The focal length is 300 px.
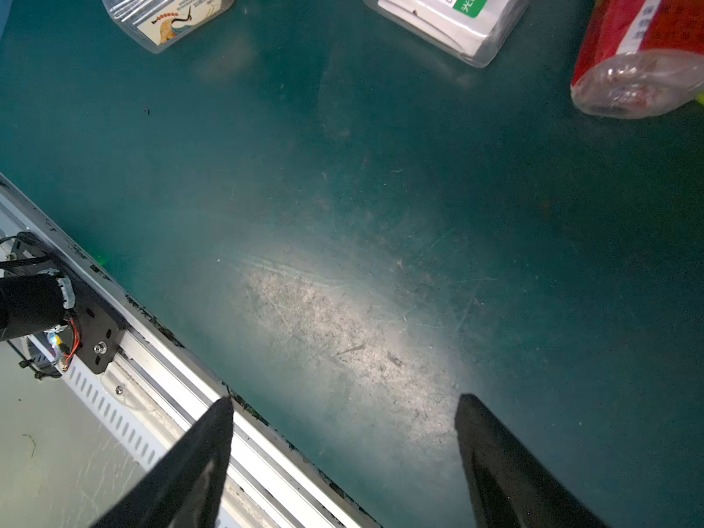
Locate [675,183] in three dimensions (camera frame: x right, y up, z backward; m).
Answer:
(0.216, 0.051, -0.205)

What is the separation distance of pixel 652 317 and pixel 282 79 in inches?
13.28

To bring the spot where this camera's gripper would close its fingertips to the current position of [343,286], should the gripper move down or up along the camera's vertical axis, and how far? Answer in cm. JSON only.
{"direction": "up", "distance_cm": 2.7}

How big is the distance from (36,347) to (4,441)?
151 millimetres

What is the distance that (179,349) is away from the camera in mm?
316

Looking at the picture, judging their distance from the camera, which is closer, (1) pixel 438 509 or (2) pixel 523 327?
(2) pixel 523 327

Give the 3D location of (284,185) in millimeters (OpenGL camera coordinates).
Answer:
(-64, 70, -273)

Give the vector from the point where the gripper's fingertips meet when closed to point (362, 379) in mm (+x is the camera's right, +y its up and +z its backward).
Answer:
(14, -50, -171)

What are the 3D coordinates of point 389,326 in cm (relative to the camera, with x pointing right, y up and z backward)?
(3.1, -4.9, -25.9)

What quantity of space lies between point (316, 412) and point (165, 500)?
0.234 meters

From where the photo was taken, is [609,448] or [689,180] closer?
[689,180]

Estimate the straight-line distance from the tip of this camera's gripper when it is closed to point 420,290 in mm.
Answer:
166

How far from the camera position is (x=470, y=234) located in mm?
237

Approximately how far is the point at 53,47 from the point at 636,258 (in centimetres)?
63.1

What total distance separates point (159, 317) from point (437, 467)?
307 mm

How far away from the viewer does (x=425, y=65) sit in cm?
23.6

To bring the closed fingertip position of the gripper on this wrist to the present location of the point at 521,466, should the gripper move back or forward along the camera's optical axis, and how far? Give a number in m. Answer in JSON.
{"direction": "back", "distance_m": 0.028}

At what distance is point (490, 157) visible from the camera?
230 mm

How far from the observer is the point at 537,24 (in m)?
0.217

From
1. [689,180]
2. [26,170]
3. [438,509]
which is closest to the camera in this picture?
[689,180]

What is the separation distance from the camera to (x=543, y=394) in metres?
0.234

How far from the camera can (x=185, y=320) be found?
312 mm

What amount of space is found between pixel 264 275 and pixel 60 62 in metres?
0.369

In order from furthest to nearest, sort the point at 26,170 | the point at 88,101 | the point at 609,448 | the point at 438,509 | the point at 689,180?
the point at 26,170, the point at 88,101, the point at 438,509, the point at 609,448, the point at 689,180

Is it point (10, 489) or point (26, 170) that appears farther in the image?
point (10, 489)

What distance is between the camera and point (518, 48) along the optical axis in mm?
220

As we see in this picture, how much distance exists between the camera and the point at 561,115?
0.217m
